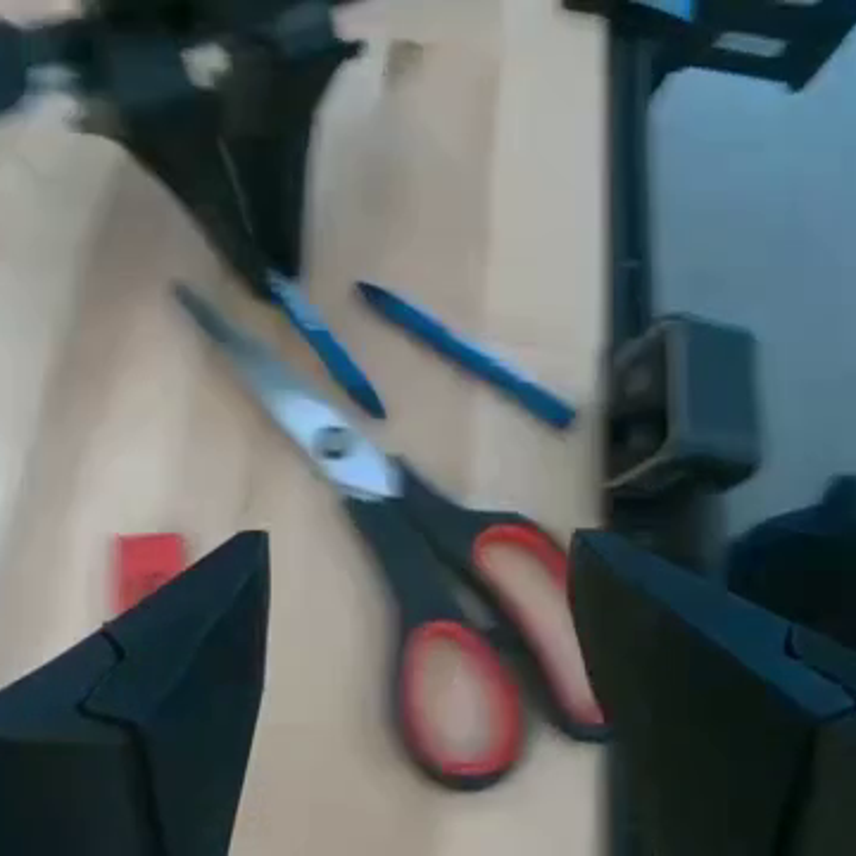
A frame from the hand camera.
1. how much further does the gripper need to advance to be level with the dark blue pen at (481, 364)
1) 15.7 centimetres 2) 96.0 centimetres 3) 28.8 centimetres 4) 52.5 centimetres
1)
2. In 3D, how far are the fingertips from the red eraser at (148, 555)?
1) 13.8 centimetres 2) 6.9 centimetres 3) 3.5 centimetres
1)
3. Looking at the gripper, is the dark blue pen at (481, 364) off to its left or its right?
1) right 2) left
1)
